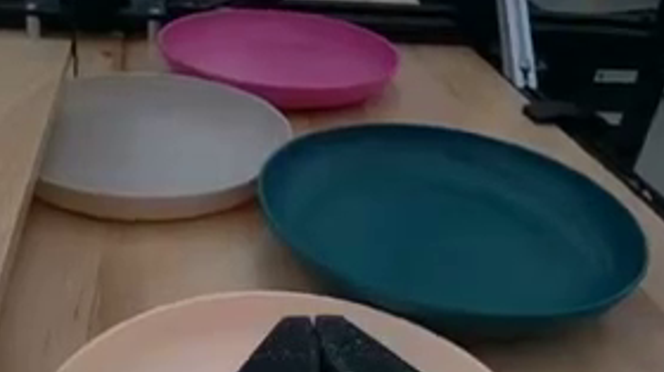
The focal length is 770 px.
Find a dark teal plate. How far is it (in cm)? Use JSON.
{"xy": [451, 228], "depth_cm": 45.2}
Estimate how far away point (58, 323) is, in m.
0.347
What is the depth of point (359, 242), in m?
0.428
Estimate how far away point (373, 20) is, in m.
0.791
